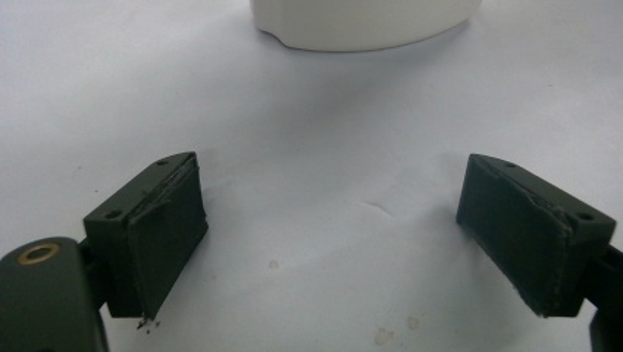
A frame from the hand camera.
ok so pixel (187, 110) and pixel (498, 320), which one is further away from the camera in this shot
Pixel (187, 110)
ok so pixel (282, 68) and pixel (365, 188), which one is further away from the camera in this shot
Pixel (282, 68)
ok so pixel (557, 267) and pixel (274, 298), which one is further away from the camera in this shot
Pixel (274, 298)
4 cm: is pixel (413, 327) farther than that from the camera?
Yes
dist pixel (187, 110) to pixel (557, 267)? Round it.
12 cm
